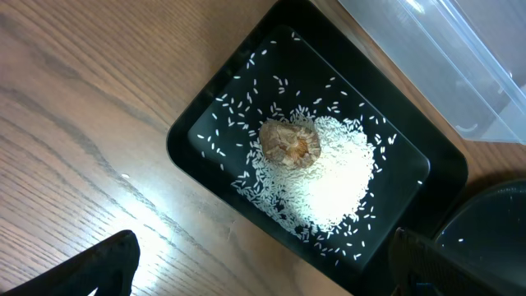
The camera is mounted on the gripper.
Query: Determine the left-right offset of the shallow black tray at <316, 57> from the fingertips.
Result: Estimate: 55 mm right.
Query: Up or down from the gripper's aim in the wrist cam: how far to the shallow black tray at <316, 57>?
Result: Roughly 34 mm up.
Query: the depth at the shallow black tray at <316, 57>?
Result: About 281 mm.
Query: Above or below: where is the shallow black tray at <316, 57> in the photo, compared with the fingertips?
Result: In the photo, the shallow black tray at <316, 57> is above the fingertips.
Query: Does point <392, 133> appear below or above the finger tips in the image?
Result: In the image, point <392, 133> is above the finger tips.
